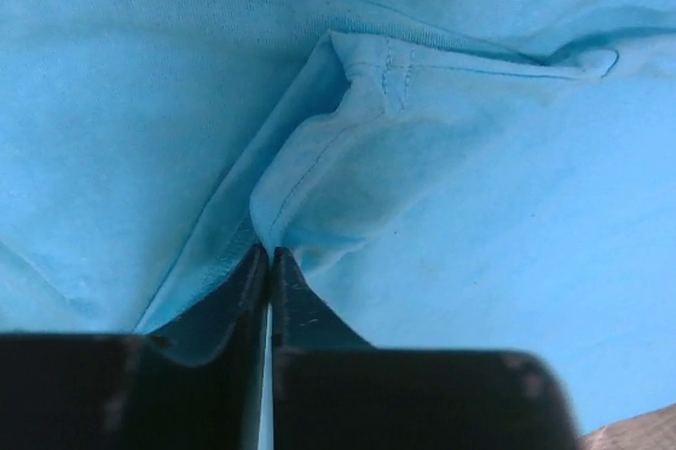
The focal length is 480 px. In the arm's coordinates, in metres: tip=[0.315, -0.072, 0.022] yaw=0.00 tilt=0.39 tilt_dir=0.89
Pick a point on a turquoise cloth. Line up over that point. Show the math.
Turquoise cloth: pixel (463, 168)
Going straight down, the gripper lands at: (266, 239)
Offset right in the picture ≈ 0.066 m
Offset up in the picture ≈ 0.019 m
Picture right, in the arm's axes = (cos(yaw), sin(yaw)) = (cos(0.00), sin(0.00)) = (1.000, 0.000)
Picture up, in the arm's axes = (-sin(yaw), cos(yaw)) = (0.000, 1.000)
Move = offset right · picture right + offset up · picture up = 0.066 · (1.000, 0.000) + 0.019 · (0.000, 1.000) = (0.066, 0.019) m
Goal = tip + move = (0.315, -0.072) + (0.066, 0.019) = (0.381, -0.053) m
Distance to move = √(0.066² + 0.019²) = 0.069 m
Lined up to begin with (within 0.02 m)? 0.069 ≥ 0.02, so no
